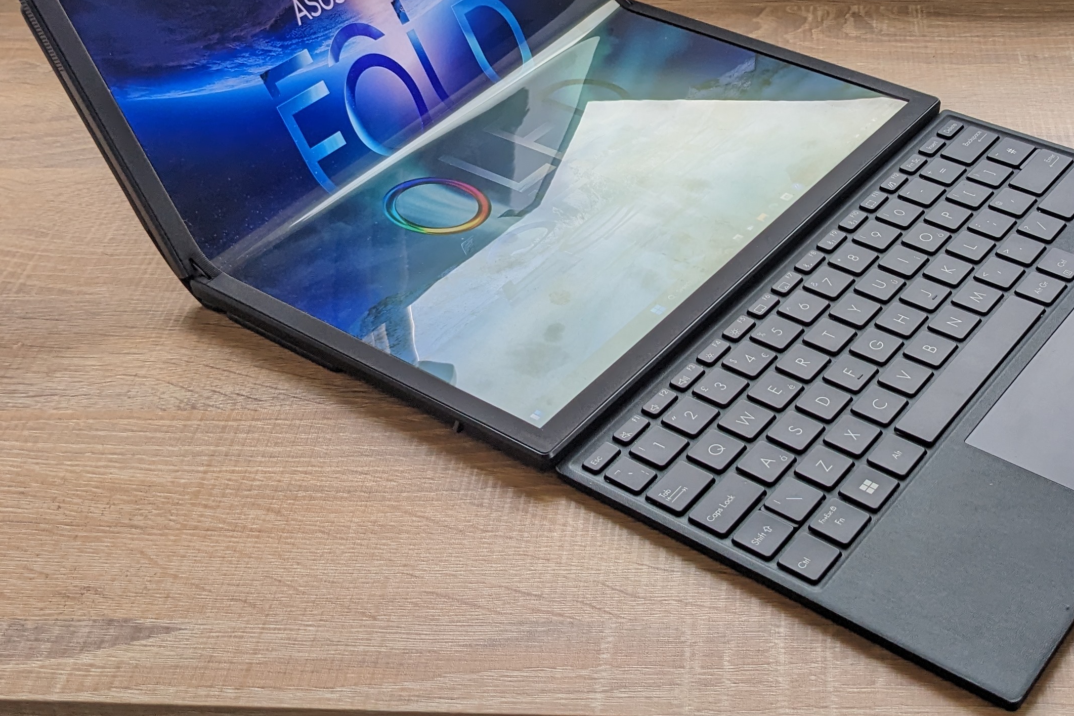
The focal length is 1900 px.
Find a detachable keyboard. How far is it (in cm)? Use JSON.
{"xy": [862, 350], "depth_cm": 70.3}
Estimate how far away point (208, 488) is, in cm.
66.5
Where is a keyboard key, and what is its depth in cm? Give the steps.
Pixel: (968, 371)
Edges: (909, 438), (1031, 301)
Apparent span = sqrt((1031 - 909)^2 + (438 - 301)^2) = 183 px
Physical span ≈ 6.7 cm
Depth = focal length * physical span / apparent span = 1900 * 6.7 / 183 = 69.6 cm
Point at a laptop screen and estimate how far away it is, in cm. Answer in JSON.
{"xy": [411, 58], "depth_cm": 81.9}
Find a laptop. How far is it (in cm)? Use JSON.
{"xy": [613, 181], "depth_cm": 78.9}
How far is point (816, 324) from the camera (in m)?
0.716
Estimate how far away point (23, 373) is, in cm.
71.6
